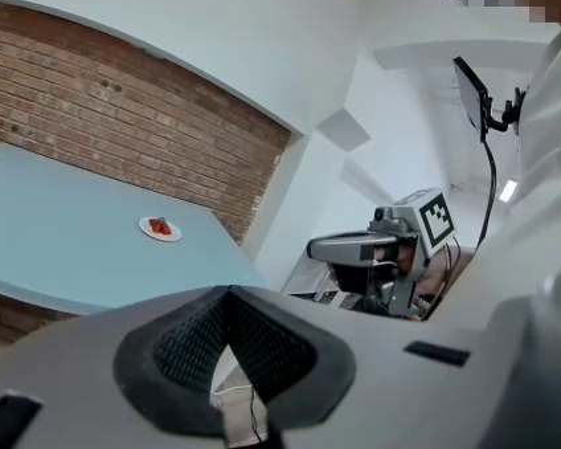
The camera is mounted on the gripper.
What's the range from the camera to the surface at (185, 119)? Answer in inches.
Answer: 33.2 in, roughly.
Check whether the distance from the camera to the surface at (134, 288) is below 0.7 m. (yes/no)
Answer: Yes.
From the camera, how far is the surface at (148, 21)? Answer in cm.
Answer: Estimated at 43.7 cm.
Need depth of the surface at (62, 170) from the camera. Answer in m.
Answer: 0.500 m, roughly.
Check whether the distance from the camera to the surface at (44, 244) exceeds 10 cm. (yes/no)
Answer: Yes.
